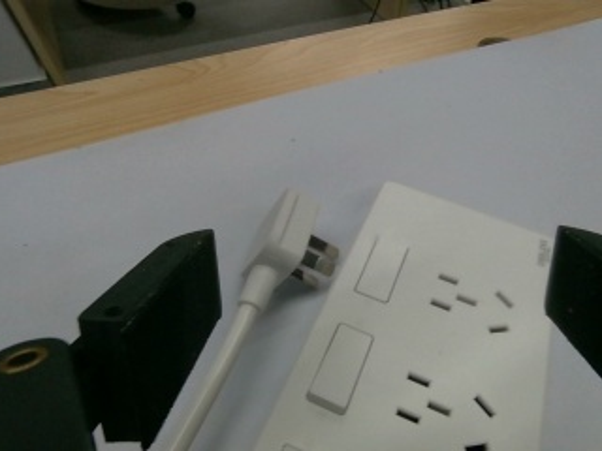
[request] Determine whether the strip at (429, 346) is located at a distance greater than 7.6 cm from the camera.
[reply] Yes
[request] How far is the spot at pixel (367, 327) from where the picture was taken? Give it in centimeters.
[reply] 15.0 cm
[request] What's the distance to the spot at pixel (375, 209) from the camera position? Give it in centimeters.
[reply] 18.5 cm
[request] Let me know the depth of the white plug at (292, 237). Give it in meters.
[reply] 0.164 m
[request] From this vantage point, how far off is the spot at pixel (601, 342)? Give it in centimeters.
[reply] 7.8 cm
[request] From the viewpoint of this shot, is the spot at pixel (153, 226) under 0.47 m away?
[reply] Yes
